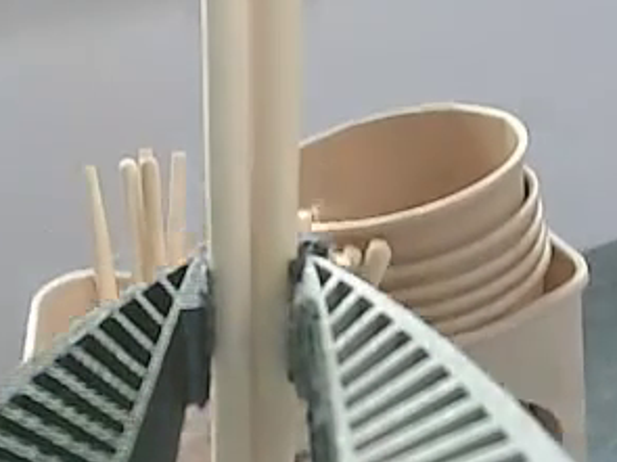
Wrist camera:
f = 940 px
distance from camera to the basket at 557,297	24.2 cm
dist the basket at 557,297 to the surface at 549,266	1.5 cm
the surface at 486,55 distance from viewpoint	53.6 cm
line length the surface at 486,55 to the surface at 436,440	46.4 cm
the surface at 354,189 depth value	28.9 cm
